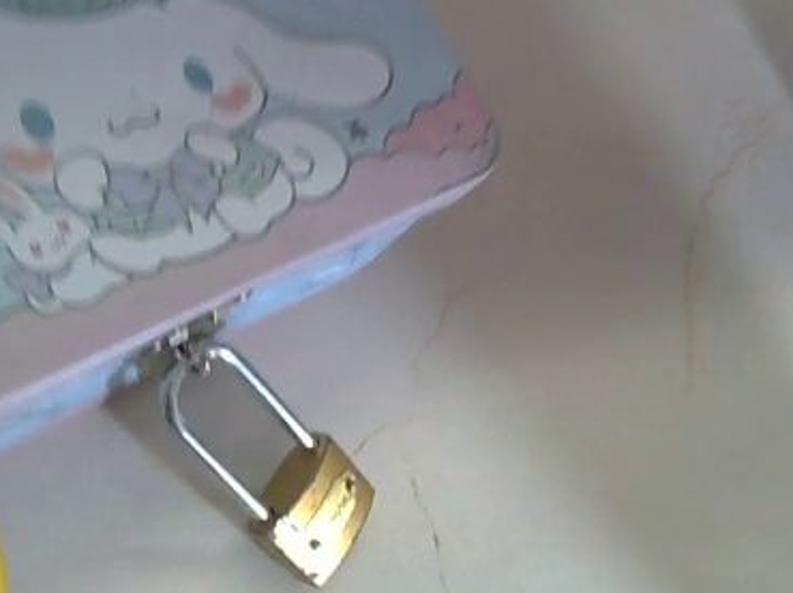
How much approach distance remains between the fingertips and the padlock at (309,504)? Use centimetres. The padlock at (309,504) is 8.7 centimetres ahead.
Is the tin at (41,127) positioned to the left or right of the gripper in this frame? Pretty sure it's left.
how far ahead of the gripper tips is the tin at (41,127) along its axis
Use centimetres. Around 8.2 centimetres forward.
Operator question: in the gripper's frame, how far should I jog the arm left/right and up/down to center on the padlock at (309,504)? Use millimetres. Move the gripper 27 millimetres left and 81 millimetres down.
